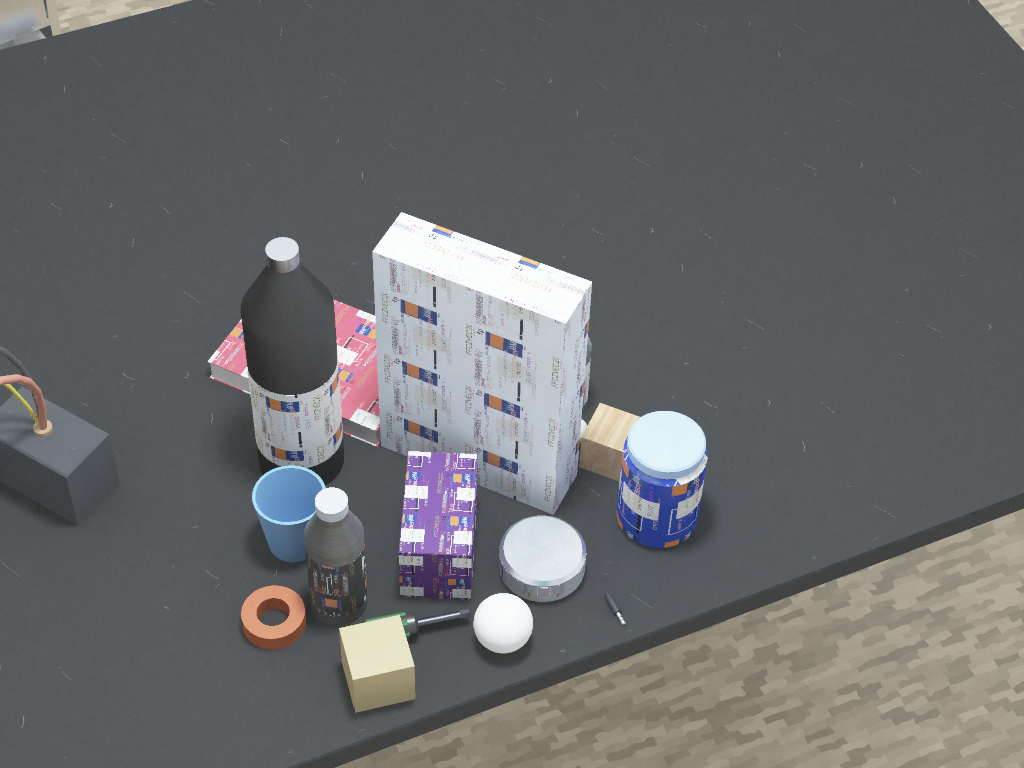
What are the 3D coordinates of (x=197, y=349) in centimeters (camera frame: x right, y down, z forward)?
(-33.8, -3.7, 216.5)

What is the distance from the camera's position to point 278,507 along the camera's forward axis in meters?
1.996

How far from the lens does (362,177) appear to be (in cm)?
234.0

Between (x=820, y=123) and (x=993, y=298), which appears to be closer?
(x=993, y=298)

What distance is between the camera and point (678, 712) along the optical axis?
284.3cm

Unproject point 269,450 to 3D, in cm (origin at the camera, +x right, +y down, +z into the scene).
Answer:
(-24.2, 6.6, 200.6)

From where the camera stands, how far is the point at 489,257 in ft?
6.102

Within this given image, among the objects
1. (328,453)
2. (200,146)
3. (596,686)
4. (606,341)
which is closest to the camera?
(328,453)

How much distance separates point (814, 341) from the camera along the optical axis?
2.193m

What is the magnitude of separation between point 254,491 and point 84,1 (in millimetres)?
2112

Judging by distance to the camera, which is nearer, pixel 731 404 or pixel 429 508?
pixel 429 508

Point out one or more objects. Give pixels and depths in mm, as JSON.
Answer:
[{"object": "bottle", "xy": [335, 560], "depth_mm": 1860}]

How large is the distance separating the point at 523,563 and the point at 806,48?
34.82 inches

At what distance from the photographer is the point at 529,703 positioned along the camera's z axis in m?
2.847

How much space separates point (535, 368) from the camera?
6.158 ft

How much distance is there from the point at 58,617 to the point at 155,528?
0.134 meters

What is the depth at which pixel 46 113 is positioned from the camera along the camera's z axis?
2398 mm

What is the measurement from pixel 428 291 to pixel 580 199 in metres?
0.501
